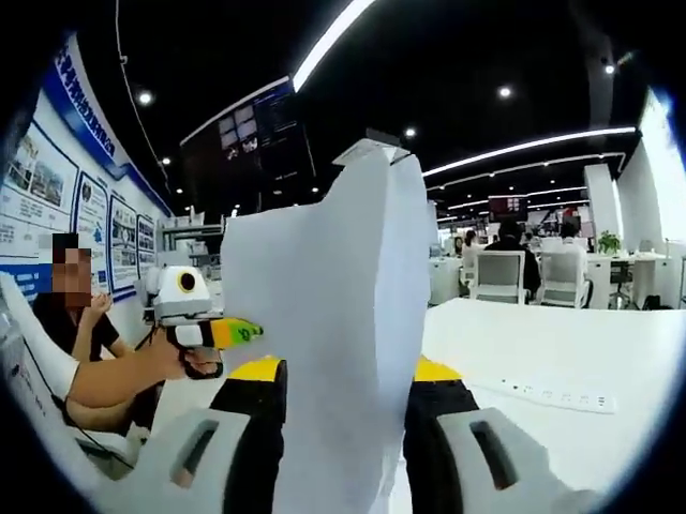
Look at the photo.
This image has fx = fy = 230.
**Would you say point (x=250, y=291) or point (x=530, y=263) is farther from the camera?**
Between point (x=250, y=291) and point (x=530, y=263), the more distant from the lens is point (x=530, y=263).

**Estimate, in the real 3D scene, the distance from point (x=498, y=216) to point (x=474, y=381).**
The distance of point (x=498, y=216) from point (x=474, y=381) is about 2.70 m.

**At what distance from the camera does point (x=498, y=266) appear?**
The image puts point (x=498, y=266) at a depth of 1.48 m.

**What's the distance to point (x=498, y=216) from the camera position?**
The depth of point (x=498, y=216) is 2.30 m.

**How far is point (x=169, y=284) from me, looking through this camera?**
The camera is separated from point (x=169, y=284) by 0.22 m.

**Need depth of point (x=474, y=381) from the camera.**
In this image, the depth of point (x=474, y=381) is roughly 0.34 m.

